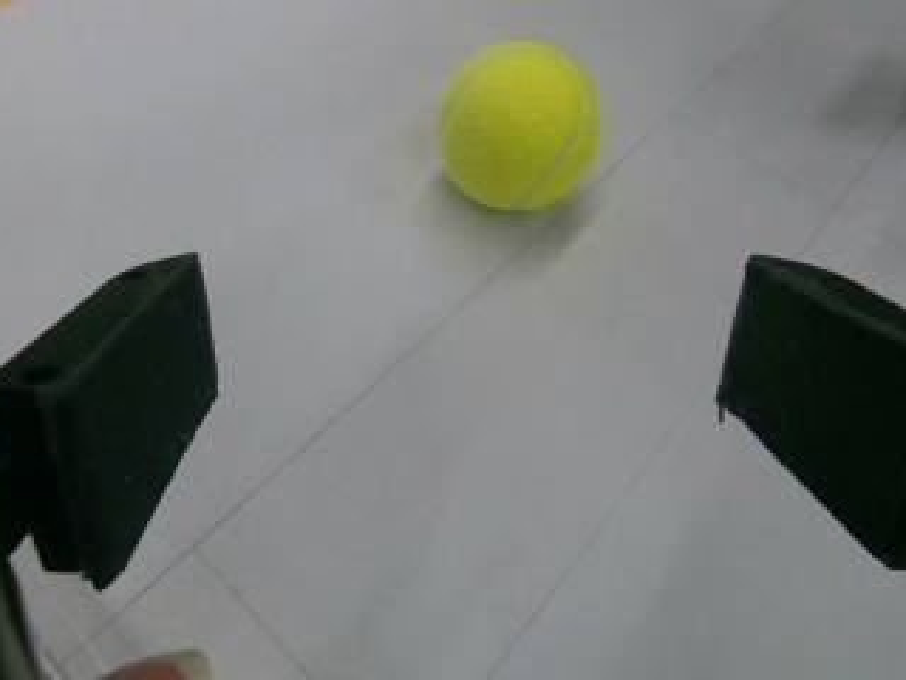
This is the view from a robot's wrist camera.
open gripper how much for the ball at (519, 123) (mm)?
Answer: 63 millimeters wide.
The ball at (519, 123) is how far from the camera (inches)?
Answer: 8.9 inches, roughly.
